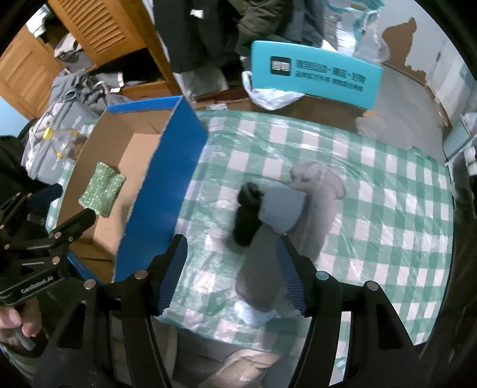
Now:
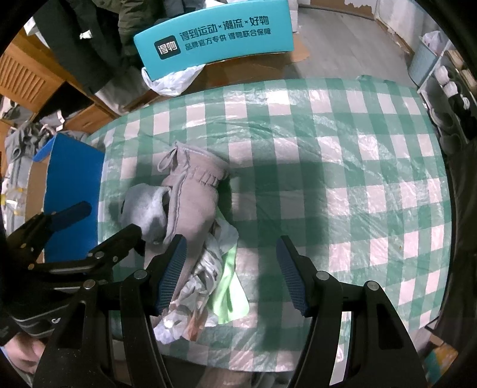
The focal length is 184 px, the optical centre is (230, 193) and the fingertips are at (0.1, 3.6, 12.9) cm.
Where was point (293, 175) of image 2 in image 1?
[366, 210]
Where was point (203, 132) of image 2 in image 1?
[314, 157]
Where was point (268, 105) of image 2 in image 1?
[361, 155]
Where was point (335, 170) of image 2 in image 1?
[390, 213]
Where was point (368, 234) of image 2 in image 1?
[399, 262]
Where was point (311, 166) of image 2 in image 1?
[377, 207]
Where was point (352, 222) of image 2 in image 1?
[392, 252]
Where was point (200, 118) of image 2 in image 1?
[313, 144]
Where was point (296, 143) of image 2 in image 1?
[372, 188]
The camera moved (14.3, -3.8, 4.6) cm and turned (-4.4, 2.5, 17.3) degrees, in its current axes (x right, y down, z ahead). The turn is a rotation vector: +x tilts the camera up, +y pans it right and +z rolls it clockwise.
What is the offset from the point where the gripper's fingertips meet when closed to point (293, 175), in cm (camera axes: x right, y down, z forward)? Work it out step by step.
In image 1: (366, 210)
Lens distortion: too large to triangulate
Depth by eye: about 21.9 cm
Right of the camera: about 7.7 cm
Down from the camera: about -2.2 cm
From the fingertips = (right, down, depth) - fingertips = (7.7, -2.2, 21.9) - (0.1, 3.6, 12.9) = (7.6, -5.8, 9.0) cm
Is that point where the fingertips would close? no
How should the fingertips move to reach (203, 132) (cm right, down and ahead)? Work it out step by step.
In image 1: (314, 157)
Lens distortion: too large to triangulate
Depth by eye: about 24.8 cm
Right of the camera: about -3.9 cm
Down from the camera: about -8.5 cm
From the fingertips = (right, down, depth) - fingertips = (-3.9, -8.5, 24.8) - (0.1, 3.6, 12.9) = (-4.0, -12.1, 11.9) cm
Is that point where the fingertips would close? no
